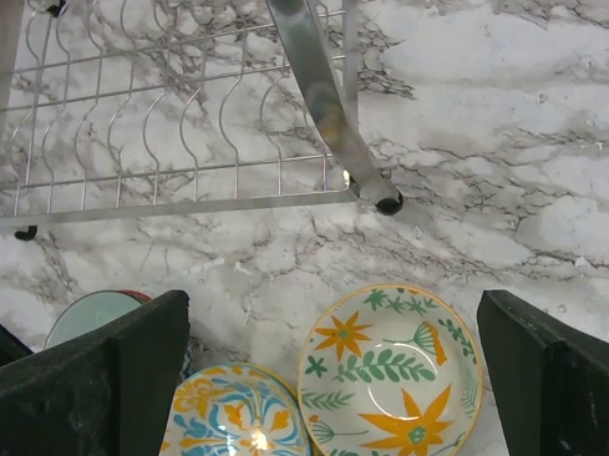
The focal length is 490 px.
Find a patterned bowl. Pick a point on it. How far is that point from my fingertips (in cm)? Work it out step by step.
Where the fingertips would meet: at (333, 298), depth: about 14.9 cm
Patterned bowl: at (391, 369), depth: about 35.5 cm
Forward = object depth - fingertip depth = 35.5 - 14.9 = 20.6 cm
Right of the fingertips: about 3.3 cm
Down from the fingertips: about 7.7 cm
Total distance = sqrt(forward^2 + right^2 + down^2) = sqrt(20.6^2 + 3.3^2 + 7.7^2) = 22.2 cm
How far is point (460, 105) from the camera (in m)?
0.408
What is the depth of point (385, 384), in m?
0.353
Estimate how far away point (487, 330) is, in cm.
14.2
